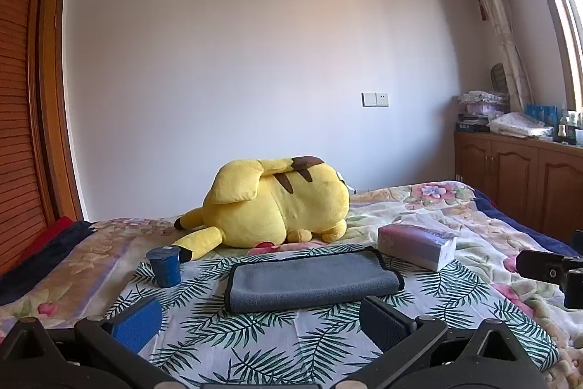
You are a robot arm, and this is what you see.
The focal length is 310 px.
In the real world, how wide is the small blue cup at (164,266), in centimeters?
5.8 cm

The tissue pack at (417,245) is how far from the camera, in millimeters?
544 mm

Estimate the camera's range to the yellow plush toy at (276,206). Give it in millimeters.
770 mm

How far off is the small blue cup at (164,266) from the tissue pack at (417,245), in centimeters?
48.5 cm

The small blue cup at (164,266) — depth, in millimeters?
554 mm

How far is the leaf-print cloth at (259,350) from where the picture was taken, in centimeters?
38.0 cm

